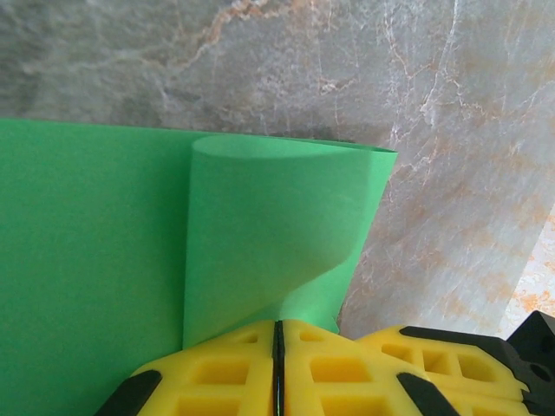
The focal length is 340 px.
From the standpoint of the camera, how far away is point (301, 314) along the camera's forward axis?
99 mm

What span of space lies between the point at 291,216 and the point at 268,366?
3.2 centimetres

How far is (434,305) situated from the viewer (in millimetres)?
211

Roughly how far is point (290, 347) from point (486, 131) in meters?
0.149

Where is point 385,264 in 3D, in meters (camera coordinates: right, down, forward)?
(0.044, 0.022, 0.134)

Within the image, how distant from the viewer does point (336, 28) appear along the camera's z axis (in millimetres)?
72

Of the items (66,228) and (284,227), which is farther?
(284,227)

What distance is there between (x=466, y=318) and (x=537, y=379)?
0.223 meters

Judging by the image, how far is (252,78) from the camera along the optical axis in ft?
0.203

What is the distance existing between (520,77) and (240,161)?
0.582 feet

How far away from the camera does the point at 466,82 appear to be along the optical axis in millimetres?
126

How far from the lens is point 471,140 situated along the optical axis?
152mm

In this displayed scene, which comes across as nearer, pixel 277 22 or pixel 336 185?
pixel 277 22

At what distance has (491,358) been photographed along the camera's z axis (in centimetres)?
11.3

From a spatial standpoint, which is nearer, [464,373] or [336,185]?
[336,185]

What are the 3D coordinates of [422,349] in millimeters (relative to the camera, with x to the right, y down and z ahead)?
(52, 49, 117)

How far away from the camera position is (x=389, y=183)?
112mm
